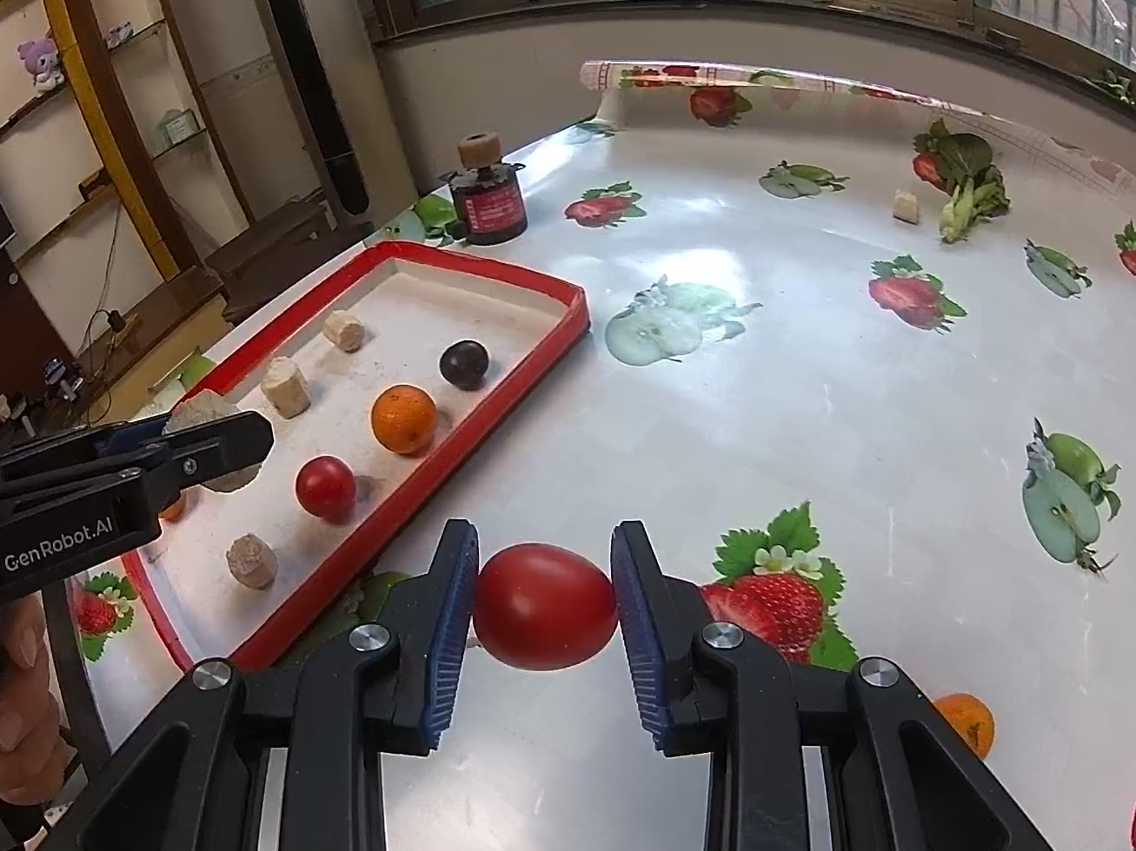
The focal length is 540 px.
In a depth map coloured red for near and blue for far, would the red tomato at pixel (543, 605) be redder than the small orange at pixel (403, 413)?
Yes.

For the small orange at pixel (403, 413) and the red tomato at pixel (543, 605) to be equally far from the camera by moving only the red tomato at pixel (543, 605), should the red tomato at pixel (543, 605) go away from the camera or toward the camera?
Away from the camera.

